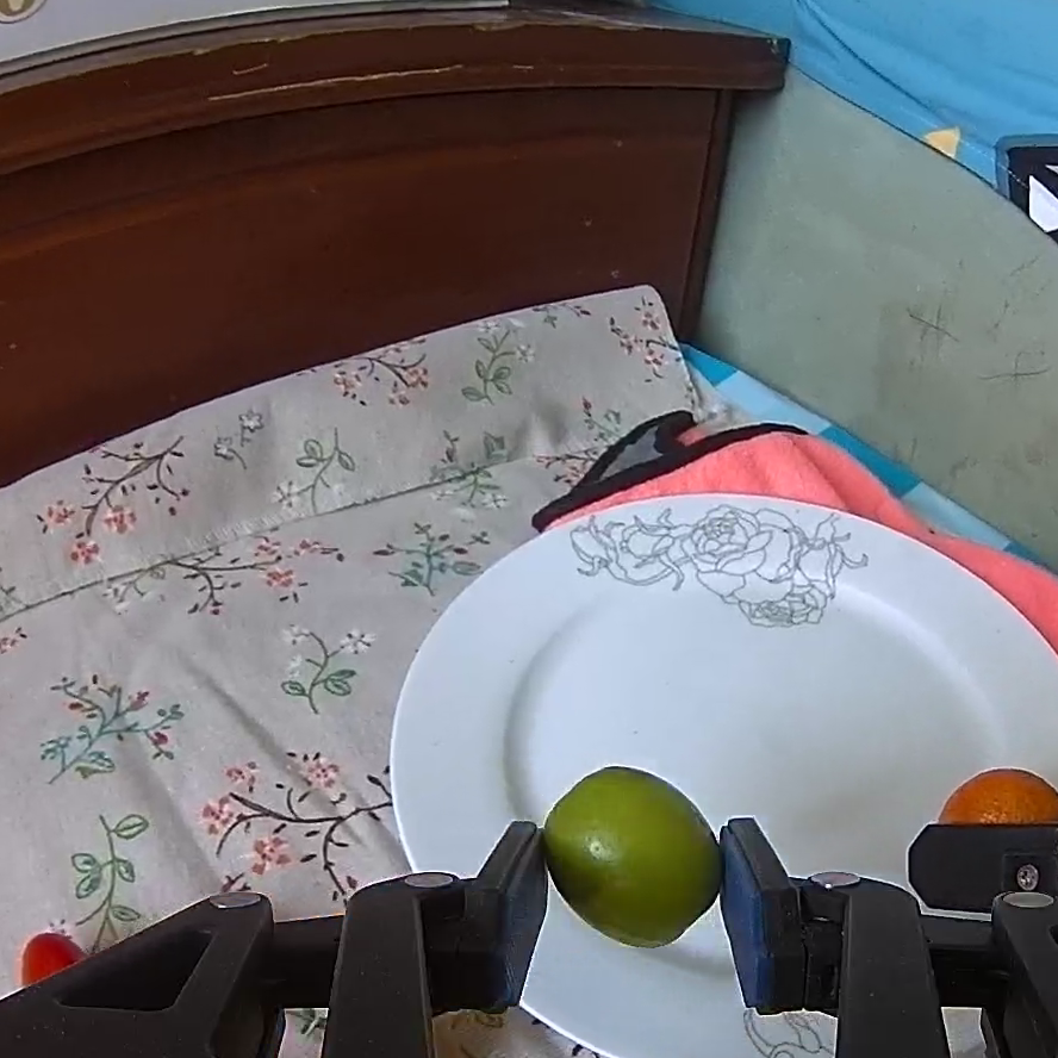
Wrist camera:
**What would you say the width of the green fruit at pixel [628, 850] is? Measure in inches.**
Approx. 1.1 inches.

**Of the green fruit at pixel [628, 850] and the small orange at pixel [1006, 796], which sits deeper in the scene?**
The small orange.

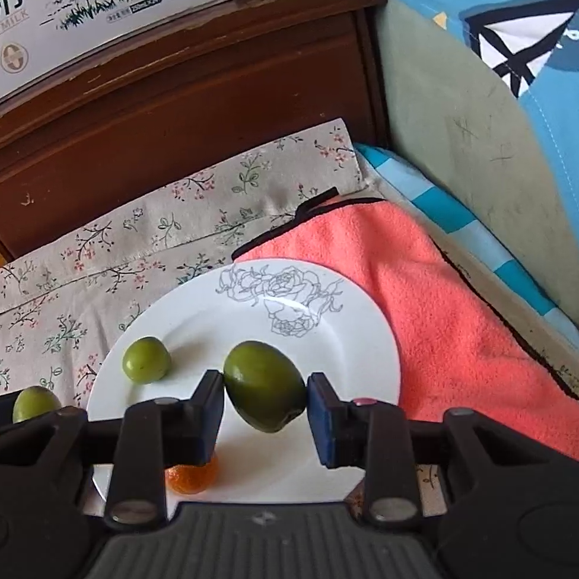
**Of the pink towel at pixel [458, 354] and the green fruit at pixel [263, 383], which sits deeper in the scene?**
The pink towel.

